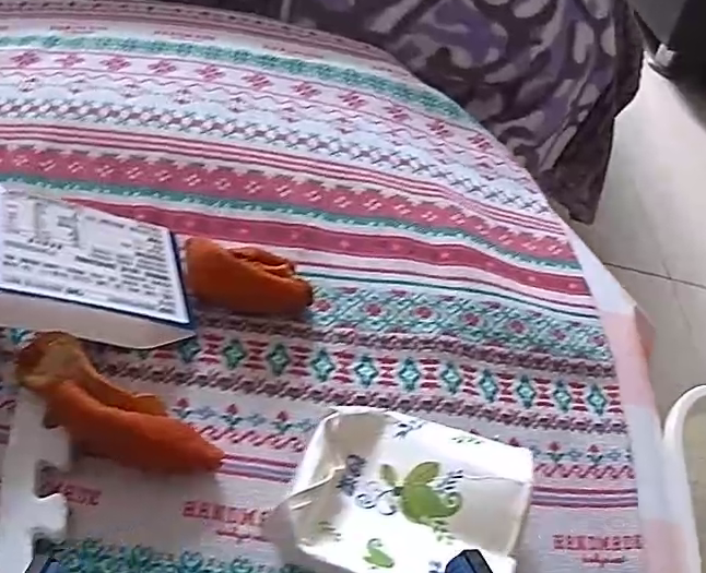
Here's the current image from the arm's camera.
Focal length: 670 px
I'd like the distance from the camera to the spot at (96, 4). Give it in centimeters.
I'd estimate 42.7 cm.
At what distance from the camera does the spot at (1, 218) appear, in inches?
It's about 8.9 in away.
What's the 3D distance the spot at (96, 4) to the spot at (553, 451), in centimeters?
I'd say 40.8 cm.
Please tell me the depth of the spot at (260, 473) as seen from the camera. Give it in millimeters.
I'd estimate 235 mm.
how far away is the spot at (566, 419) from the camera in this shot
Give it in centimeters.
It's roughly 27.8 cm from the lens.
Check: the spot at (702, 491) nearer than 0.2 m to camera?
No.
